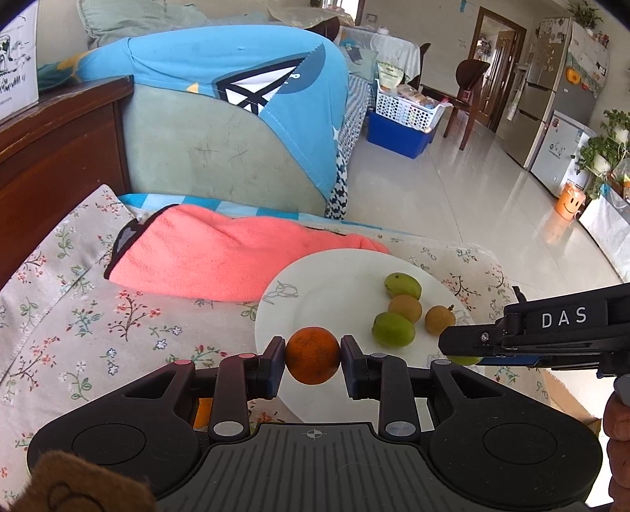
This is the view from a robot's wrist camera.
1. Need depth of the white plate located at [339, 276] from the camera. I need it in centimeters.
28.8 cm
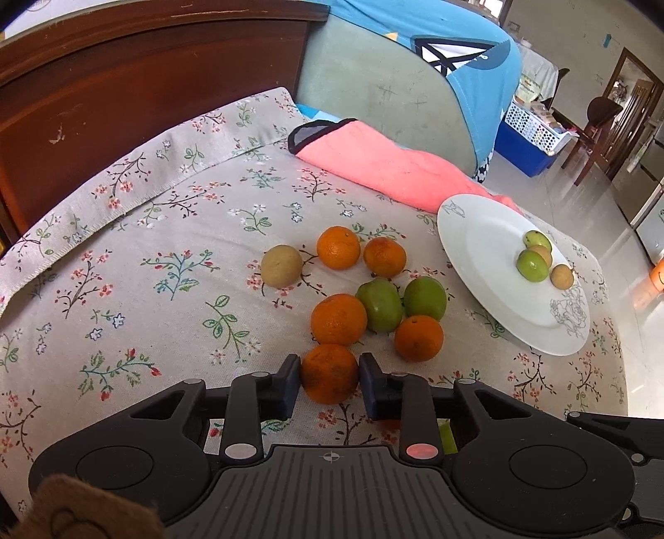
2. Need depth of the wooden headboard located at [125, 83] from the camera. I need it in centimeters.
17.8 cm
